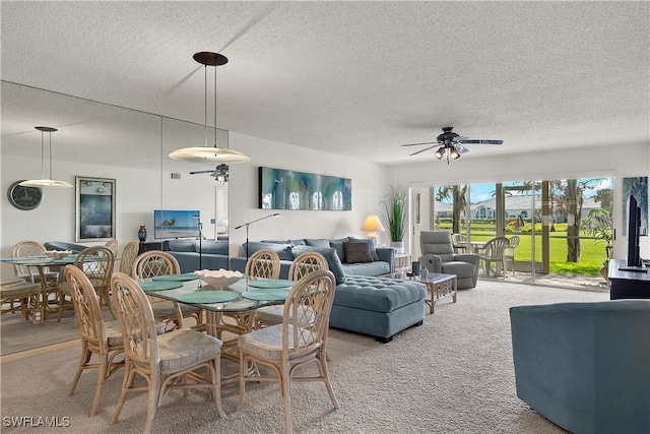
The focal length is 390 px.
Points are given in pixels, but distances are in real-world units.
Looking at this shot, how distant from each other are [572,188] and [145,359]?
24.4ft

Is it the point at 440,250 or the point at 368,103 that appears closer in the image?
the point at 368,103

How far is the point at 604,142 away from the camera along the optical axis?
6324 millimetres

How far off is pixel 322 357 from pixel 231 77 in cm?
244

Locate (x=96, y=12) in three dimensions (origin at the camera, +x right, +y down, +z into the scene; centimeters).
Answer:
(-135, -120, 229)

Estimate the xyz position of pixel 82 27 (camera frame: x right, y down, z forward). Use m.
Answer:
(-1.55, -1.21, 2.48)

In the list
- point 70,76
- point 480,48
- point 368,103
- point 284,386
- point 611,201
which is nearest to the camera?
point 284,386

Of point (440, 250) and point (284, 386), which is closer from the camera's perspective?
point (284, 386)

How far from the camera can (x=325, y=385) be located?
265cm

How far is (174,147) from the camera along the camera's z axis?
4891 mm

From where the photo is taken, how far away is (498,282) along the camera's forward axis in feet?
24.4

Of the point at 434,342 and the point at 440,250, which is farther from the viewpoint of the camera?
the point at 440,250

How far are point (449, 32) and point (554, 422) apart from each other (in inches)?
97.9

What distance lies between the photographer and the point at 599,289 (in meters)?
6.62

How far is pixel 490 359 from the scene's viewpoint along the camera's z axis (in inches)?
133

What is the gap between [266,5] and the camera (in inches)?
87.3

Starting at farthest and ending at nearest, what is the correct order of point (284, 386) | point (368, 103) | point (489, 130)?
point (489, 130), point (368, 103), point (284, 386)

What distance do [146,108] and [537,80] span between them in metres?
4.02

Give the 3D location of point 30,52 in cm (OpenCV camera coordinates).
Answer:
(-216, -121, 284)

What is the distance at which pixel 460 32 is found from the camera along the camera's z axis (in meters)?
2.55

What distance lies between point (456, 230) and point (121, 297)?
732 centimetres

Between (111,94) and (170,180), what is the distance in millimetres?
1232

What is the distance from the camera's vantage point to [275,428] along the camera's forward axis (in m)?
2.26
